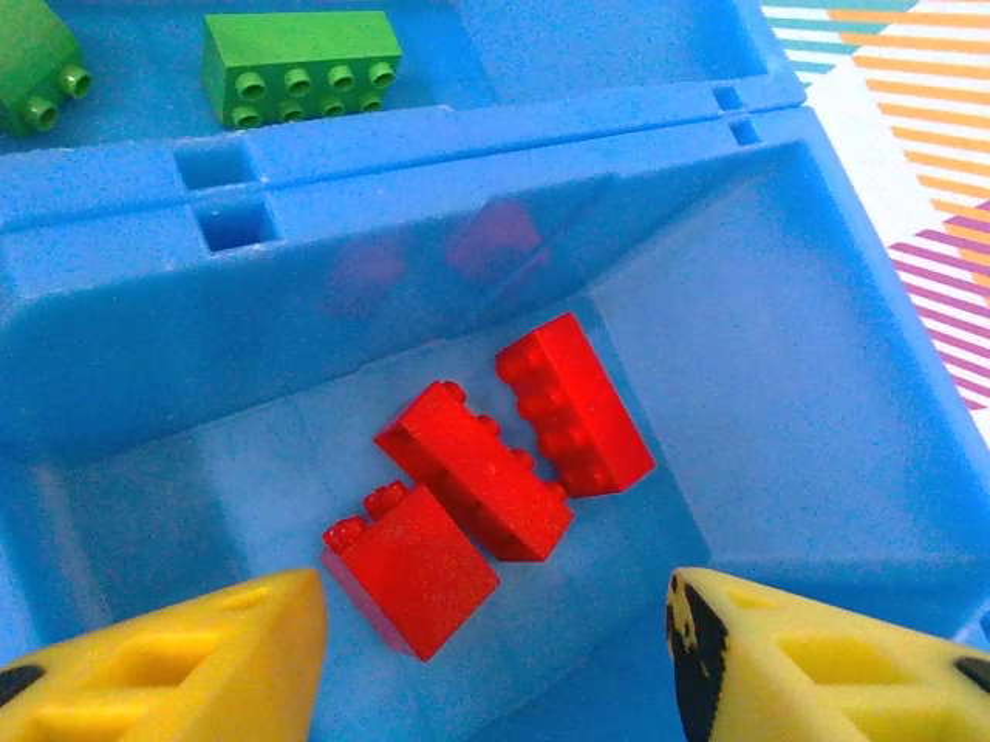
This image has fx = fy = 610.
With only leftward moves allowed in the camera's view, which of the small red lego at pixel column 590, row 436 or the green brick at pixel column 276, row 68 should be moved to close the gap between them?
A) the green brick B) the small red lego
Answer: B)
If the gripper ignored the item closer to the image's bottom edge, which of the small red lego at pixel column 590, row 436 or the green brick at pixel column 276, row 68 would it pick?
A) the small red lego B) the green brick
Answer: B)
If the picture were mirrored horizontally, on which side of the green brick at pixel column 276, row 68 would the small red lego at pixel column 590, row 436 show up, left or right?
A) right B) left
Answer: B)
